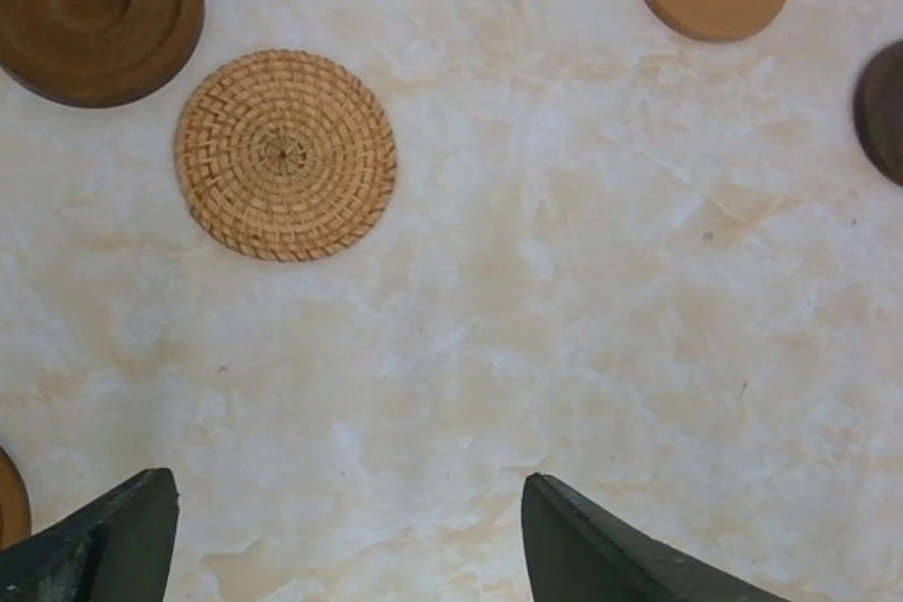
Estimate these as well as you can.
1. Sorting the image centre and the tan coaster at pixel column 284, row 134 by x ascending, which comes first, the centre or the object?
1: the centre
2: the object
2
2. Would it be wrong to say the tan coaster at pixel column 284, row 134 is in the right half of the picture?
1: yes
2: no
1
